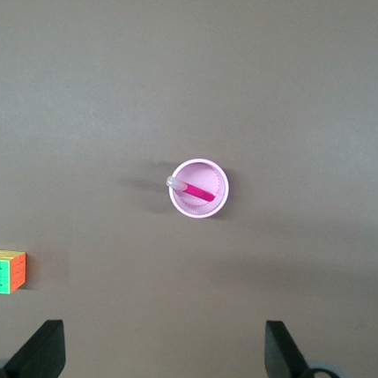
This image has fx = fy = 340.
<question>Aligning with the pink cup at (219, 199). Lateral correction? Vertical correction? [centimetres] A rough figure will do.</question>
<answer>I'd say 6 centimetres to the right and 5 centimetres up.</answer>
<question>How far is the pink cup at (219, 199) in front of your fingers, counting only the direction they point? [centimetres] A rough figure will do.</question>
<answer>39 centimetres more.</answer>
